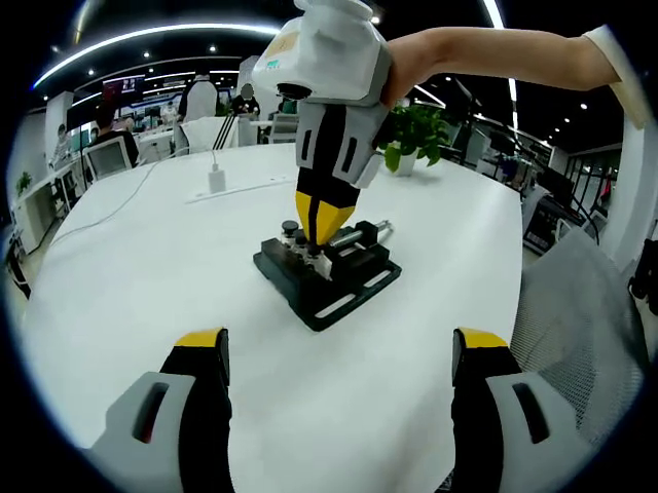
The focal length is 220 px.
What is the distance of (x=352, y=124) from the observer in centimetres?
14.1

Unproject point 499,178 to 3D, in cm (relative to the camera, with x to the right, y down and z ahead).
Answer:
(356.0, -134.1, 367.0)

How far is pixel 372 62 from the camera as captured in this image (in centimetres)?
9.6

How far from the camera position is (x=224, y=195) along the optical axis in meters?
0.433

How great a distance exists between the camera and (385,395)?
0.468ft

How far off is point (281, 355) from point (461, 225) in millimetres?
479

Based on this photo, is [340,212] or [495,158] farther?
[495,158]

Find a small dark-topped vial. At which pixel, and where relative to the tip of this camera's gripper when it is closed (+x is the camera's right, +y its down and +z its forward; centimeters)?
(292, 230), offset (-5.0, -6.8, 11.1)

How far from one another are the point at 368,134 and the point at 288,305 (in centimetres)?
17.8

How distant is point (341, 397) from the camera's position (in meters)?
0.139

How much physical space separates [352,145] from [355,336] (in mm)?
169

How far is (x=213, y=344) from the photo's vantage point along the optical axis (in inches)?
3.12

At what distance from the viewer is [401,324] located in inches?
8.38

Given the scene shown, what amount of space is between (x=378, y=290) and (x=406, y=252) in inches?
4.38

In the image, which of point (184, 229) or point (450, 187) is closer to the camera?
point (184, 229)

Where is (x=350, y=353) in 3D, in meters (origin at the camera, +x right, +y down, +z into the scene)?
(0.012, 0.103, 0.177)

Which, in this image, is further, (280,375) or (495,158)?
(495,158)

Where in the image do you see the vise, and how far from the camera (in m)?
(331, 279), 0.223 m

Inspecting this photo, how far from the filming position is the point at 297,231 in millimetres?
223

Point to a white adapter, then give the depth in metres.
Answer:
[216,180], 0.415 metres
